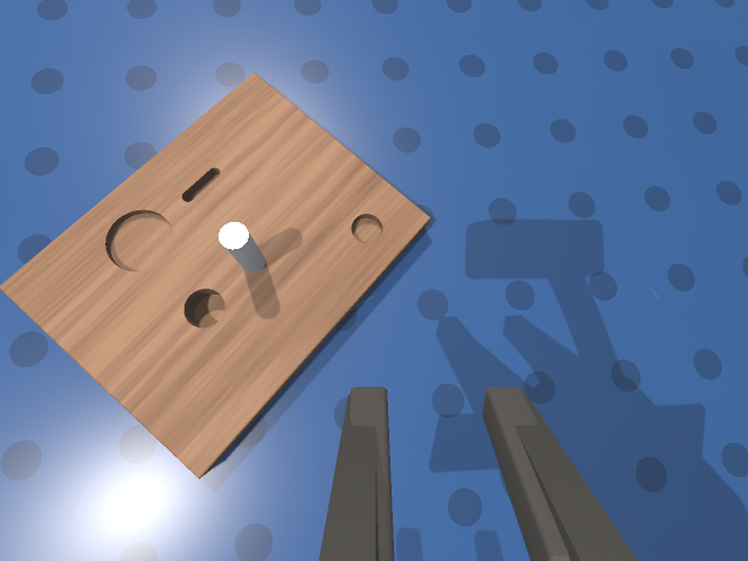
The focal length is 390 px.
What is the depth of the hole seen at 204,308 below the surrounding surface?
0.5 inches
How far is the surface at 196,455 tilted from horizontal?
0 degrees
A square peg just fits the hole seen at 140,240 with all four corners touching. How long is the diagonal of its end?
1.0 inches
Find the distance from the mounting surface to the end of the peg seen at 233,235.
1.3 inches
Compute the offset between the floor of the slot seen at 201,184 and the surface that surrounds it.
0.2 inches
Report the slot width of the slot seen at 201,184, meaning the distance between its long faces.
0.2 inches
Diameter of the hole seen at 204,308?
0.6 inches
